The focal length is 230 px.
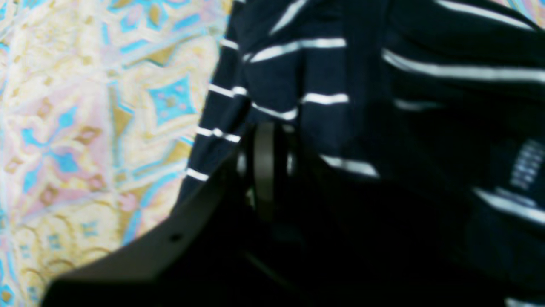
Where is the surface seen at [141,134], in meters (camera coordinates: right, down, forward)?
(-0.083, -0.012, 0.148)

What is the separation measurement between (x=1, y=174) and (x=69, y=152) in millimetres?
57

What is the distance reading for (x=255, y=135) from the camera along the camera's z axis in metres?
0.101

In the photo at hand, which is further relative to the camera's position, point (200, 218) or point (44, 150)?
point (44, 150)

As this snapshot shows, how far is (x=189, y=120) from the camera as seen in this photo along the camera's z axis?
145mm

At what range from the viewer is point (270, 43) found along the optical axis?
0.422 ft

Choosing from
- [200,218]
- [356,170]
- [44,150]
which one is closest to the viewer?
[200,218]

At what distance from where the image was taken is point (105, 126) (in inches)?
6.02

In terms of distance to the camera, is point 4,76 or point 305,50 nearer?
point 305,50

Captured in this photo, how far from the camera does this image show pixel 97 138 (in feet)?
0.500

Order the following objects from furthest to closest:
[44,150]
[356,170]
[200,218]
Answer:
[44,150]
[356,170]
[200,218]

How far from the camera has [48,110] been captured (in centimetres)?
16.2

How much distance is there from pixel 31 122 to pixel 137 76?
8.6cm

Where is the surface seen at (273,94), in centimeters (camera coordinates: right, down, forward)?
(0.0, -3.1, 12.4)

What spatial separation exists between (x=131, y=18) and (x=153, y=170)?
0.370ft

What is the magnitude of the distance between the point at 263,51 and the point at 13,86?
0.640 ft

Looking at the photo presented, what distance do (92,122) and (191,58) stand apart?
0.079 meters

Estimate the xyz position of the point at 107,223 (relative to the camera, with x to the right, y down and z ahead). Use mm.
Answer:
(-101, 42, 141)

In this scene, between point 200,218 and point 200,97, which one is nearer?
point 200,218

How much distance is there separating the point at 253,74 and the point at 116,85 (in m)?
0.100

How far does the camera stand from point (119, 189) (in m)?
0.144

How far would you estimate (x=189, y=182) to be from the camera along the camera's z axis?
0.446ft

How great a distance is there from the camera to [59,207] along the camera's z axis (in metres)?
0.148
